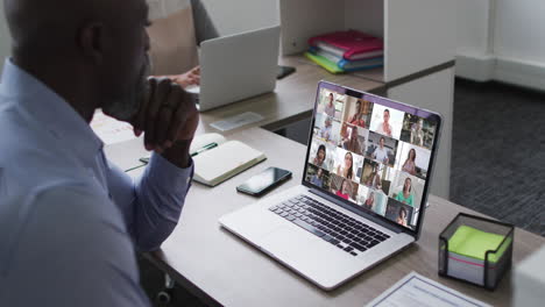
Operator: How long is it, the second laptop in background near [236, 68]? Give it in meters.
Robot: About 0.297 m.
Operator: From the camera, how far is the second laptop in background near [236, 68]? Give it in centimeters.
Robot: Roughly 252.5 cm from the viewpoint.
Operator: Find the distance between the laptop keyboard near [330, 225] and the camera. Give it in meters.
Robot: Close to 1.828 m.
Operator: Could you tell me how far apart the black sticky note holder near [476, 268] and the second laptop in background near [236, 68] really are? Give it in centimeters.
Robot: It's about 111.7 cm.
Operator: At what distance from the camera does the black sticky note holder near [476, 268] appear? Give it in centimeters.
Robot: 163.0 cm or so.
